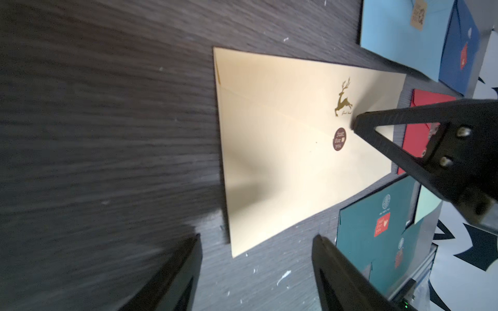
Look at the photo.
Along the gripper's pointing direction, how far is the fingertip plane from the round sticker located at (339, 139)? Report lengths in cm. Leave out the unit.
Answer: 7.3
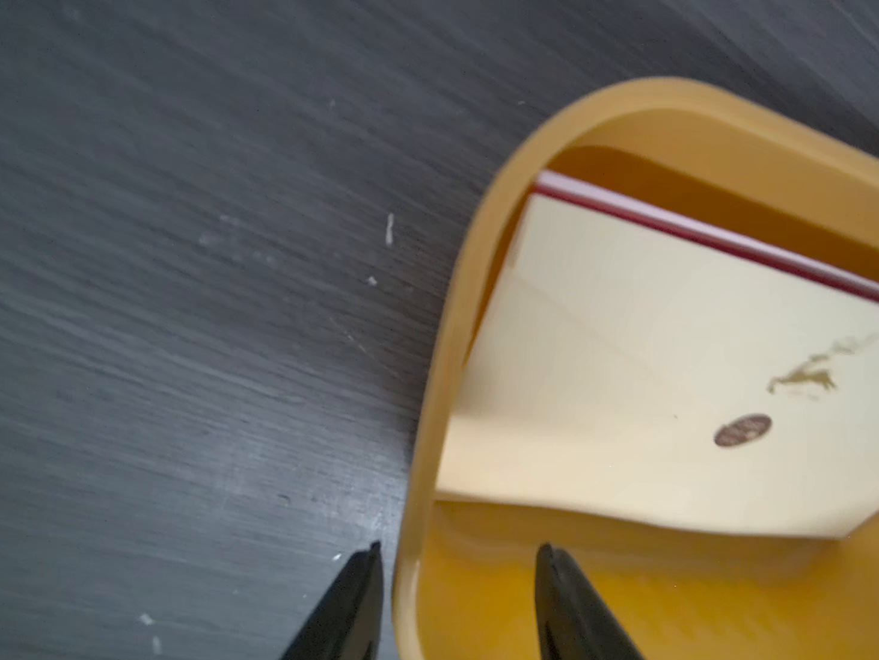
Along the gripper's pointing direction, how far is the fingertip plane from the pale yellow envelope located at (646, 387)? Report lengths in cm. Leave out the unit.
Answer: 4.9
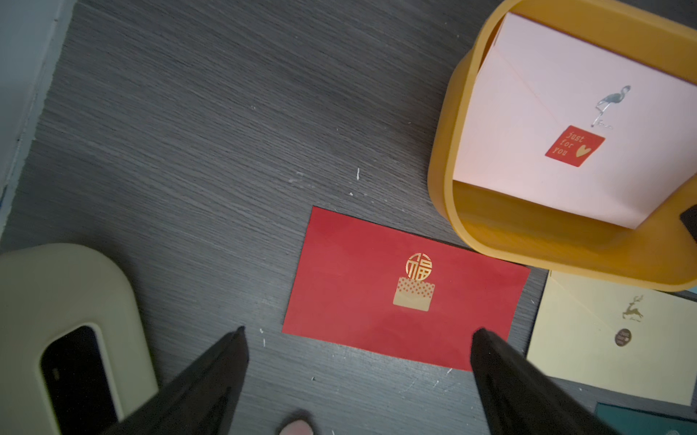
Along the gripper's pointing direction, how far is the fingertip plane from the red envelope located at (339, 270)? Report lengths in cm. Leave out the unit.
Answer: 11.2
